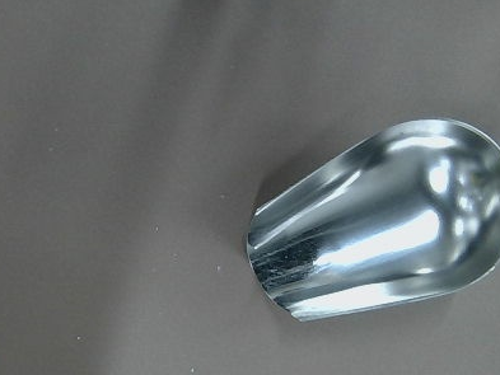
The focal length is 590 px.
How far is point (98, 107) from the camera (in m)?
0.344
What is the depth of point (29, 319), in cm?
34.4
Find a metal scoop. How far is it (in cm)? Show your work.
Pixel: (388, 221)
Endpoints: (419, 119), (453, 291)
Span in pixels = sqrt((453 - 419)^2 + (291 - 119)^2) = 175 px
Real span ≈ 9.9 cm
Distance from the camera = focal length * real span / span in pixels = 590 * 9.9 / 175 = 33.4 cm
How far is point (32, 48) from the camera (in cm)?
34.2
